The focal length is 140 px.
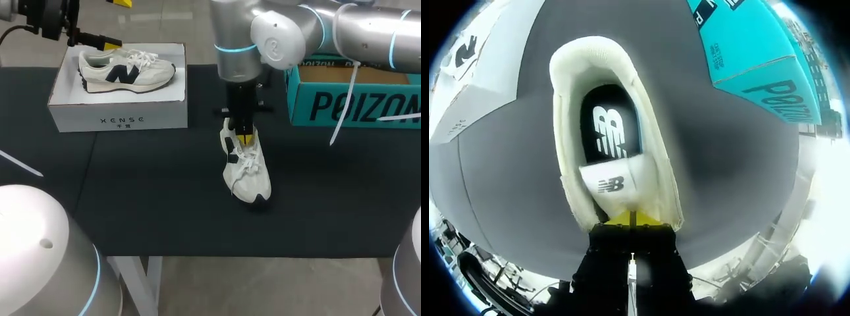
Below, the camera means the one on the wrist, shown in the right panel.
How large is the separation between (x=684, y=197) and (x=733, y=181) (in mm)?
113

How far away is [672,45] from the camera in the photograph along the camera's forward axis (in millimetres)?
157

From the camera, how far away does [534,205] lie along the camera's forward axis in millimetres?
171

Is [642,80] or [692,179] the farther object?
[692,179]

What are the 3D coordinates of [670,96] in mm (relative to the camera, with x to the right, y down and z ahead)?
(49, -85, 172)

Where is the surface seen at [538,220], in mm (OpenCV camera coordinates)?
(-162, 103, 176)

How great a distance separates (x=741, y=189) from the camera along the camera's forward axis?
0.221 metres

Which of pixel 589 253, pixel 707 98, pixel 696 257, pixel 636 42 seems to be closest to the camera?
pixel 589 253

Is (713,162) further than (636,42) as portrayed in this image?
Yes

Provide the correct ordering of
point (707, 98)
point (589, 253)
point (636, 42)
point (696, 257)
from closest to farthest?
point (589, 253)
point (636, 42)
point (707, 98)
point (696, 257)

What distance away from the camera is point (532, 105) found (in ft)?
0.479

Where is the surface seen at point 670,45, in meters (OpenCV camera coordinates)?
(0.055, -0.176, 0.156)

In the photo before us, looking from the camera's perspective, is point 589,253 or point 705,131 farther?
point 705,131

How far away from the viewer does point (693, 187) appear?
7.88 inches

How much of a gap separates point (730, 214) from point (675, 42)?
0.341 metres

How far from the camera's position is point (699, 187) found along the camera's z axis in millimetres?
202

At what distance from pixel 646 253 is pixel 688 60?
24.2 cm

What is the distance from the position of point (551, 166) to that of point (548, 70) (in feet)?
0.455

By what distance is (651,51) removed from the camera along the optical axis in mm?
156

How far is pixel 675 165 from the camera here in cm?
18.9

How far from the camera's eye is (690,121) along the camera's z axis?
0.182 m

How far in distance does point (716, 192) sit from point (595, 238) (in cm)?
21.6

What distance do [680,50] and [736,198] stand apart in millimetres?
294
